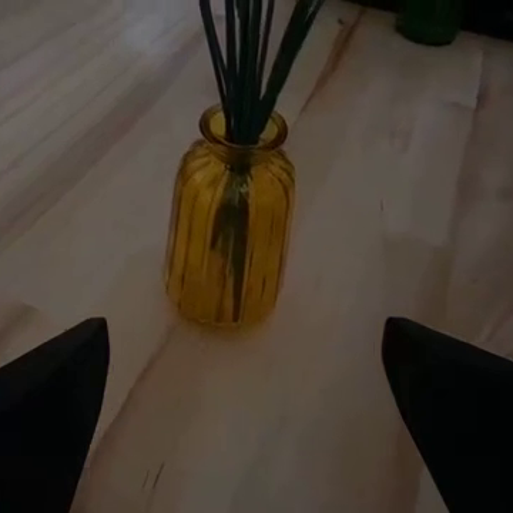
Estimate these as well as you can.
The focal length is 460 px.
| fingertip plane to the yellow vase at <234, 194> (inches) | 4.1 |
